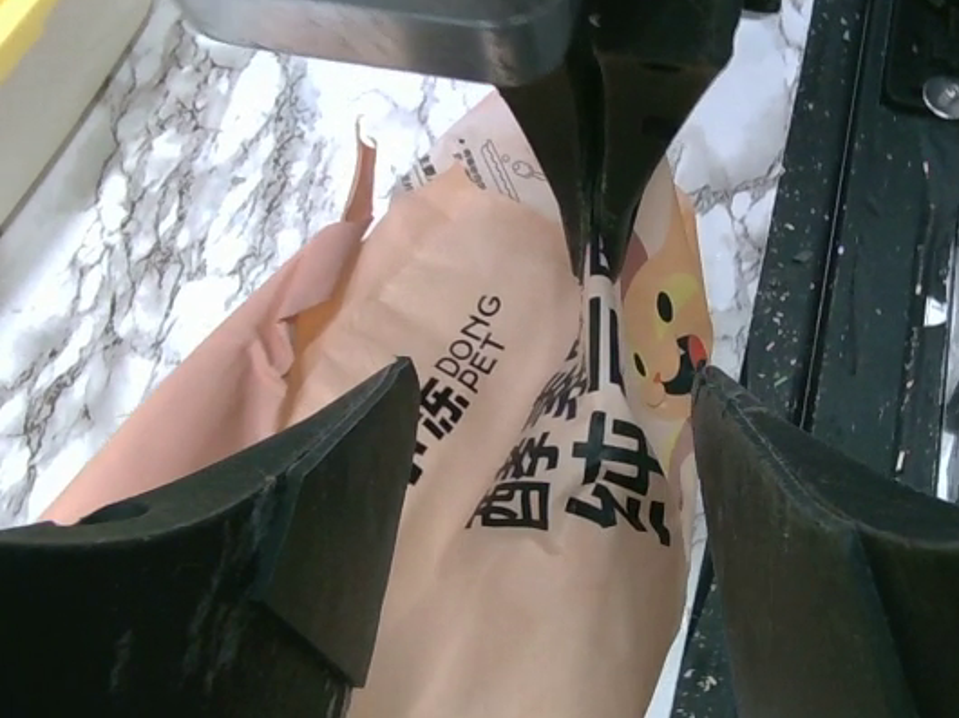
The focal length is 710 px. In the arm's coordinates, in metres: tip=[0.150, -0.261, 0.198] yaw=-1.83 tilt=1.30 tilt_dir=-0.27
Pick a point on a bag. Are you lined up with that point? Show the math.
Bag: at (532, 604)
Where the gripper would land if lowered straight down: (553, 385)
Offset right in the picture ≈ -0.004 m
Offset up in the picture ≈ -0.043 m
Picture right, in the arm's axes = (cos(yaw), sin(yaw)) = (cos(-1.83), sin(-1.83)) = (-0.256, -0.967)
Picture up, in the arm's axes = (-sin(yaw), cos(yaw)) = (0.967, -0.256)
Move = offset right * picture right + offset up * picture up = -0.004 * (-0.256, -0.967) + (-0.043) * (0.967, -0.256) = (-0.041, 0.015) m
Goal = tip + move = (0.150, -0.261) + (-0.041, 0.015) = (0.109, -0.246) m
Distance to move = sqrt((-0.041)^2 + 0.015^2) = 0.044 m
Lined up (within 0.02 m)? 0.044 >= 0.02, so no
